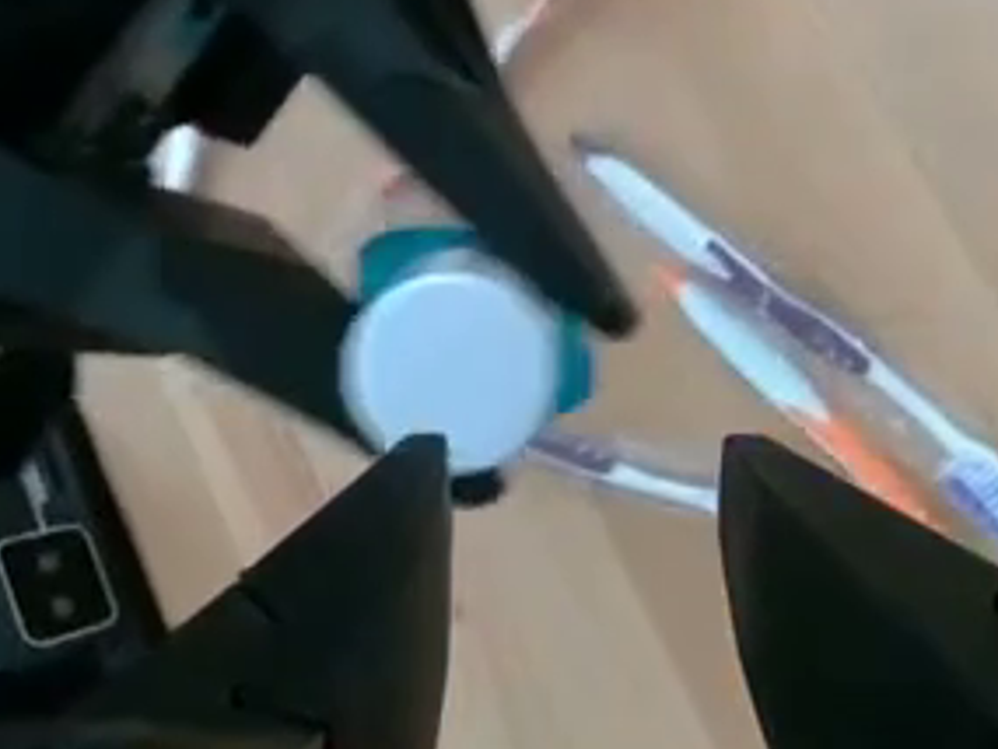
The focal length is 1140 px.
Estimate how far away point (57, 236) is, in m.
0.15
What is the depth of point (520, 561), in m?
0.39
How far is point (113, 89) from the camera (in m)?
0.16
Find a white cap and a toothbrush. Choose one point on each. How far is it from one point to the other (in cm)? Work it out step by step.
White cap: pixel (453, 337), depth ≈ 12.4 cm
Toothbrush: pixel (982, 481), depth ≈ 32.2 cm
Gap across the image ≈ 15.1 cm
Depth gap = 32.2 − 12.4 = 19.8 cm
Straight-line distance = √(gap across the image² + depth gap²) = √(15.1² + 19.8²) = 24.9 cm
